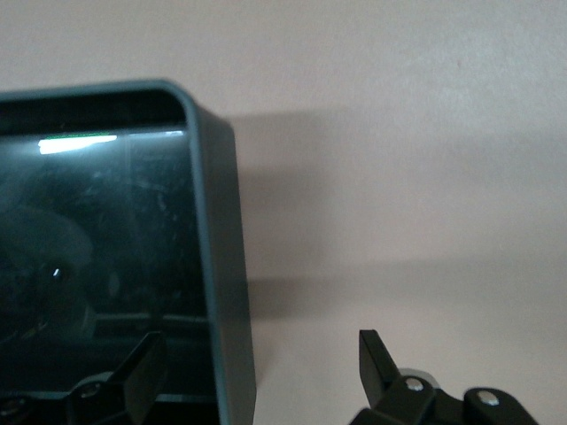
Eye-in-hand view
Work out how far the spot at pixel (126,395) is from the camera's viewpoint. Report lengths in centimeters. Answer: 11.2 cm
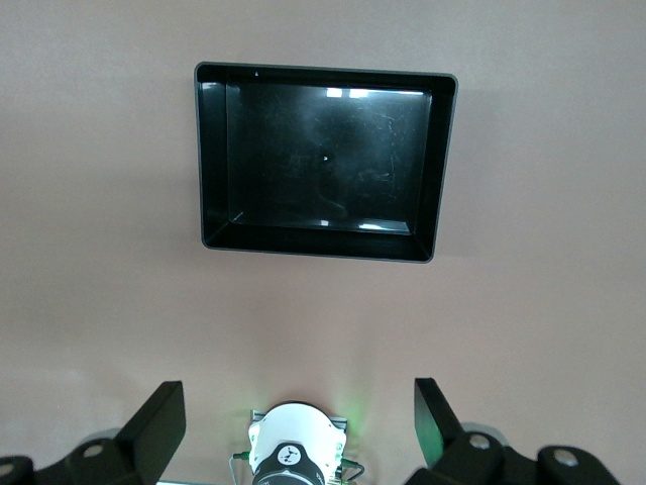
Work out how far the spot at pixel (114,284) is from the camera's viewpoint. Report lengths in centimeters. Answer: 68.9 cm
